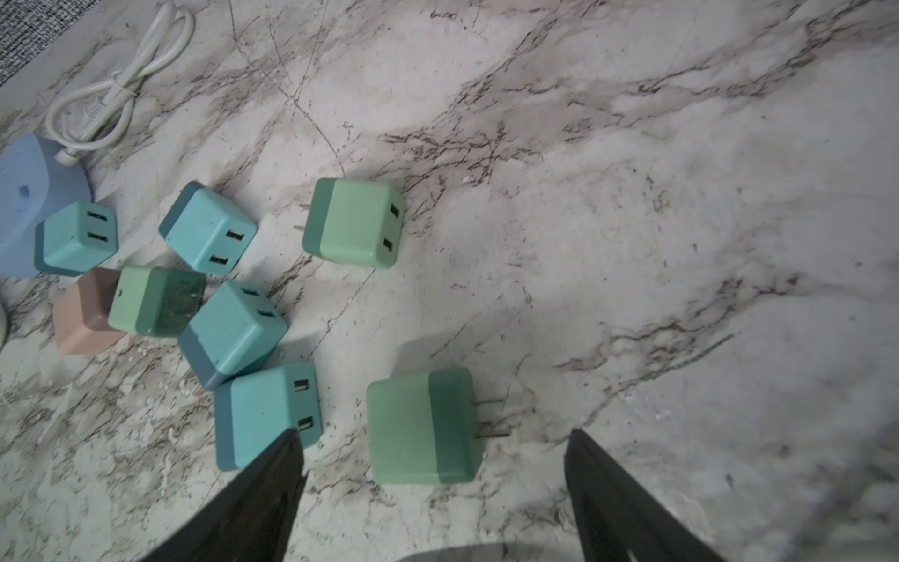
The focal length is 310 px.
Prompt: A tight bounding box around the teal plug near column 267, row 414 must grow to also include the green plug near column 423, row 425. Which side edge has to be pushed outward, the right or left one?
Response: right

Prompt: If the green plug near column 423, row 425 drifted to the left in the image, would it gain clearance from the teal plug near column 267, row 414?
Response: no

